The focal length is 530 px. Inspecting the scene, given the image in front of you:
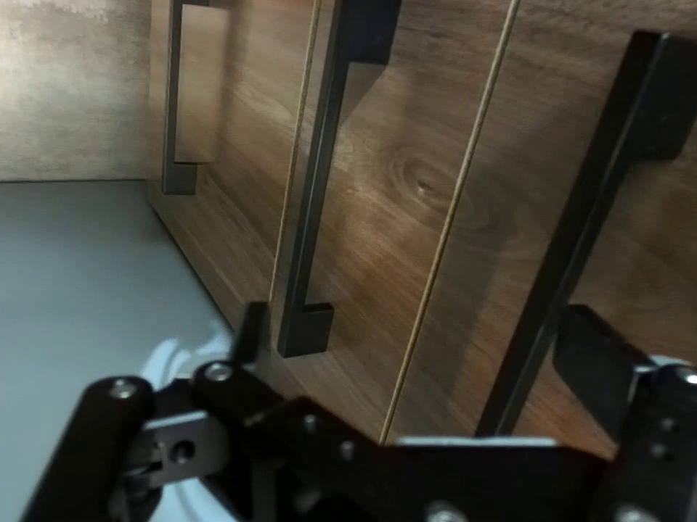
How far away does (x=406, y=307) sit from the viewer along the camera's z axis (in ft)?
0.926

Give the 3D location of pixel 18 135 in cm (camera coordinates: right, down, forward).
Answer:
(-44.7, -17.0, 69.3)

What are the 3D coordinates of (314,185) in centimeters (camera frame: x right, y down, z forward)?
(-1.9, -4.2, 29.3)

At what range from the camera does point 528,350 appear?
0.184 meters

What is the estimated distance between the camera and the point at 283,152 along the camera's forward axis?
1.260ft

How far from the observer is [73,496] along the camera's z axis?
7.8 centimetres

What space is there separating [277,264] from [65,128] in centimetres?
50.0

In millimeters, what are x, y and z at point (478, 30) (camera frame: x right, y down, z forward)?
(54, -98, 230)

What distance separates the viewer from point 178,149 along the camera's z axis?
52.6cm

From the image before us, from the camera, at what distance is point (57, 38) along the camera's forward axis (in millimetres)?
666

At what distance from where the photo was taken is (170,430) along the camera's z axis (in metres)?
0.109

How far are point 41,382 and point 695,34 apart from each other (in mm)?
453

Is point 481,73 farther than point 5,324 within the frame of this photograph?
No

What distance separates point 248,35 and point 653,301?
35.2 cm

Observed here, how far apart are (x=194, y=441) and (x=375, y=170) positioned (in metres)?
0.208

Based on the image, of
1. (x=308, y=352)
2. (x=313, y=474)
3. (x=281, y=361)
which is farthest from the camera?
(x=281, y=361)

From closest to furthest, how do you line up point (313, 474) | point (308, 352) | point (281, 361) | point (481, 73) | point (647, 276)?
point (313, 474) < point (647, 276) < point (481, 73) < point (308, 352) < point (281, 361)

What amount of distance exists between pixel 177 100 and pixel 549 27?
0.394 m

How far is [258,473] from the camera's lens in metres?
0.095

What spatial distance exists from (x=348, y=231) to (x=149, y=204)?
0.502 m

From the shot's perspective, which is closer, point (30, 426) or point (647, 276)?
point (647, 276)

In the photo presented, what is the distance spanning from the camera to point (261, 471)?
9.5cm
